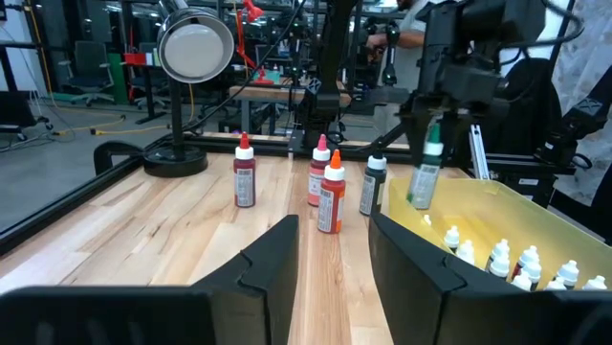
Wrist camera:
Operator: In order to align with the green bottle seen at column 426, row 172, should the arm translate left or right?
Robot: Right.
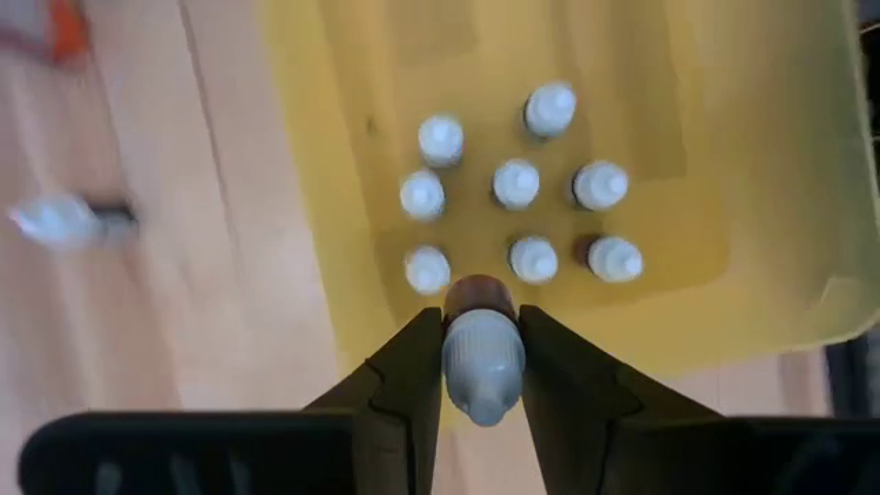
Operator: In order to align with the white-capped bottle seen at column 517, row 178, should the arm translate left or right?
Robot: Right.
